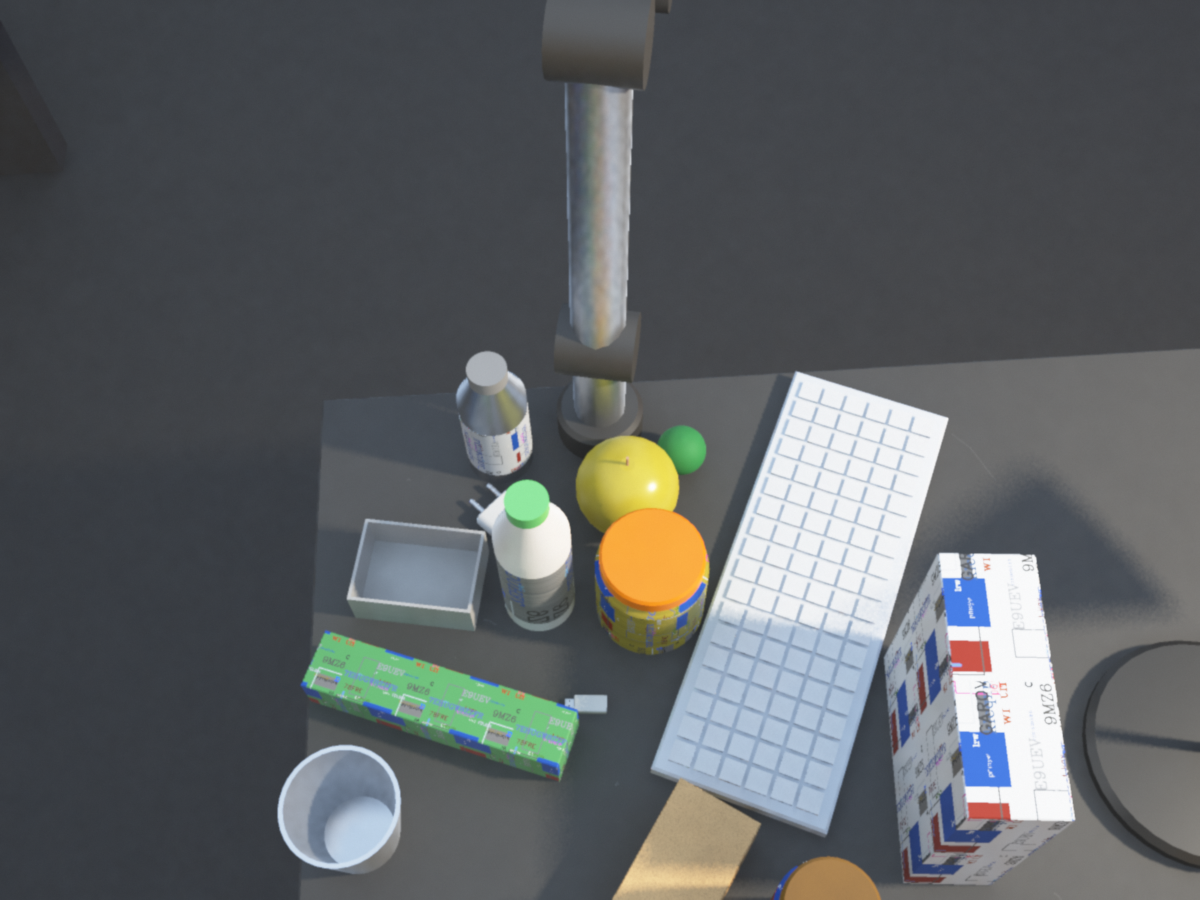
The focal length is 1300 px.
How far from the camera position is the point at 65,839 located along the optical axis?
1.65m

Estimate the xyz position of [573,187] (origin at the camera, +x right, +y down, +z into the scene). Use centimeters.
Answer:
(-1.7, -16.7, 82.5)

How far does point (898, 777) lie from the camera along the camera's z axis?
920 millimetres

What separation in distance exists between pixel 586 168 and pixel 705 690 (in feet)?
1.28

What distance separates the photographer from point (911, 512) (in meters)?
1.02

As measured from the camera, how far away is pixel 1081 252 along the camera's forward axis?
207.7 cm

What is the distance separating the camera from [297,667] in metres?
1.76

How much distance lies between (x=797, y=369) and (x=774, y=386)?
35.31 inches

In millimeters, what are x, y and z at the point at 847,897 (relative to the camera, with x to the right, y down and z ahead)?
(144, 260, 754)

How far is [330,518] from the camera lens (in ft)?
3.42

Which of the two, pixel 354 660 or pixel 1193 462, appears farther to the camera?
pixel 1193 462

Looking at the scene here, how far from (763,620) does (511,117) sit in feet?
4.80

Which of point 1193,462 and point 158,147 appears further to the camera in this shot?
point 158,147

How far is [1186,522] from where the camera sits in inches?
40.54

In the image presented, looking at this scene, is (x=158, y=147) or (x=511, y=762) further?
(x=158, y=147)

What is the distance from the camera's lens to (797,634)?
97.1 cm

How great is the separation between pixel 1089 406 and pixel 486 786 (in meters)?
0.58
